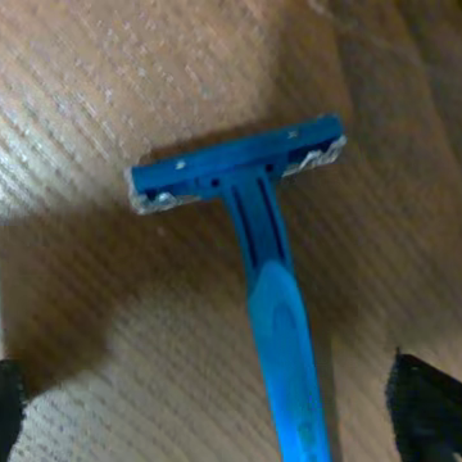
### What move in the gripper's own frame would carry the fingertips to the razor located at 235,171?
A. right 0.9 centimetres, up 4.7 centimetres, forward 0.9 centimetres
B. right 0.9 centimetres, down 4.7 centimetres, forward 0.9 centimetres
A

